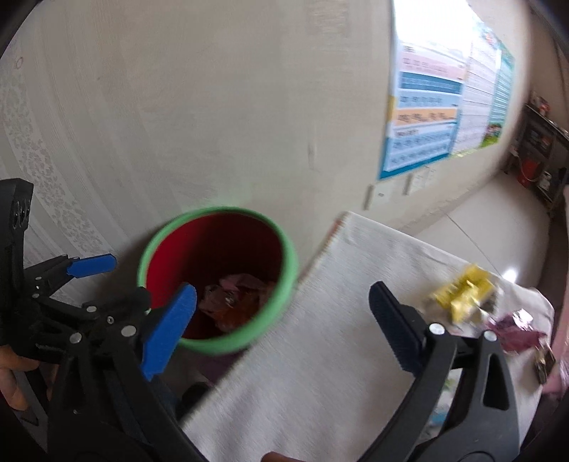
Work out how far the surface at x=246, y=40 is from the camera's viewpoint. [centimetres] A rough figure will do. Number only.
22
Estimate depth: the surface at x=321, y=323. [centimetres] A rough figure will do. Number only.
25
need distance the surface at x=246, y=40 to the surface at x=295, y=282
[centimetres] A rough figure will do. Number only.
33
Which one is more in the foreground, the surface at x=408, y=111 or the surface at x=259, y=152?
surface at x=259, y=152
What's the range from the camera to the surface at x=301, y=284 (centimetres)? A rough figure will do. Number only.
29
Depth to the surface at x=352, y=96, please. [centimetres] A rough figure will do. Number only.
34
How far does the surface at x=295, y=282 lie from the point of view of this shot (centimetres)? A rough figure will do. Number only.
27
